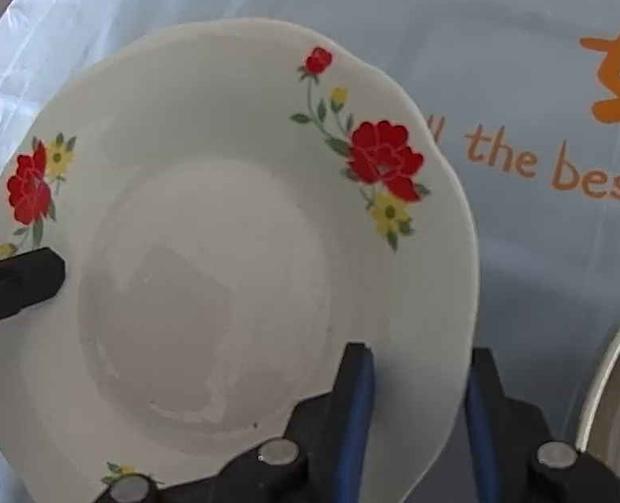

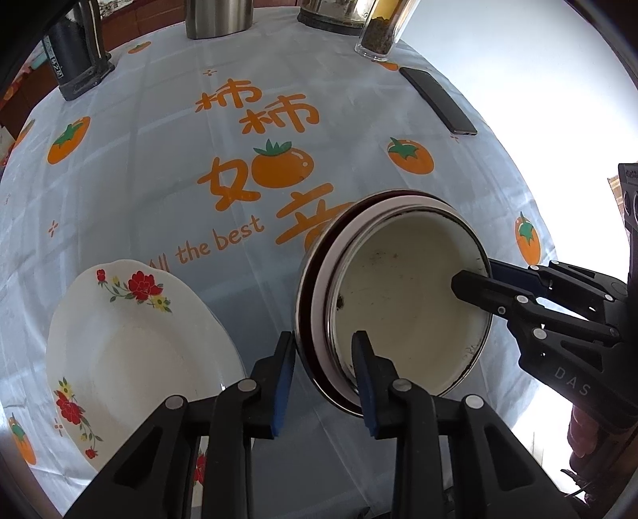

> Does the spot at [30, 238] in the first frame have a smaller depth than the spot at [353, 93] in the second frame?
yes
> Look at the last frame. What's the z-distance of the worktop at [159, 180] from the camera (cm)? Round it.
18 cm
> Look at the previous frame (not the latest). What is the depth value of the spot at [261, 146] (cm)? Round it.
16 cm
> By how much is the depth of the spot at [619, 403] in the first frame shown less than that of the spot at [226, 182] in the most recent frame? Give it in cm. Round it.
10 cm
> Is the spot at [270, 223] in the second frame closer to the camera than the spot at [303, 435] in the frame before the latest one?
no
